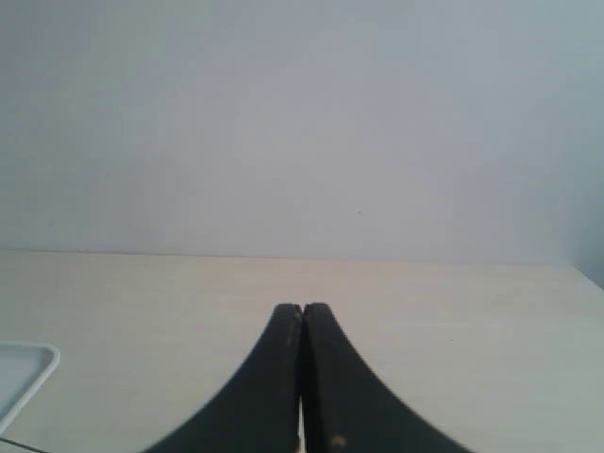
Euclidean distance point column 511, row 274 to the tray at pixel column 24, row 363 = 617 mm
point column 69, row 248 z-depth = 691 mm
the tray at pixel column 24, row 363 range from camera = 450 mm
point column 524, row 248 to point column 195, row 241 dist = 479 mm
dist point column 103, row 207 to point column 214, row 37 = 287 mm
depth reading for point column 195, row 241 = 684 mm
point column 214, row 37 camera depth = 580 mm
